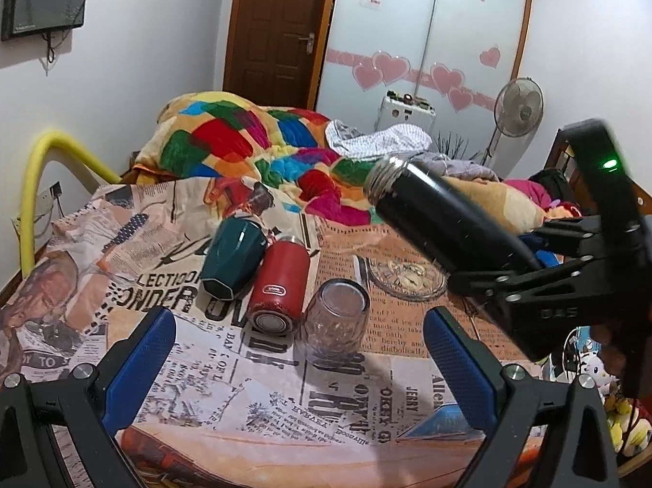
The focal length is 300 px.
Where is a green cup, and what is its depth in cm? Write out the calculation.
Position in the image: (238, 247)
Edge pixels: (213, 296), (251, 220)
Apparent size = √((251 - 213)² + (296 - 220)²) = 85 px
Physical size ≈ 10.6 cm
Depth = focal length · physical size / apparent size = 300 · 10.6 / 85 = 37.4 cm
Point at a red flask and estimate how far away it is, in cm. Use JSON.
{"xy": [275, 306], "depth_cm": 29.4}
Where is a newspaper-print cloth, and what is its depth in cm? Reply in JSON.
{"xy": [251, 441], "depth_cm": 22.0}
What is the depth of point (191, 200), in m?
0.641
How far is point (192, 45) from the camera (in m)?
1.946
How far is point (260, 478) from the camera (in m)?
0.191
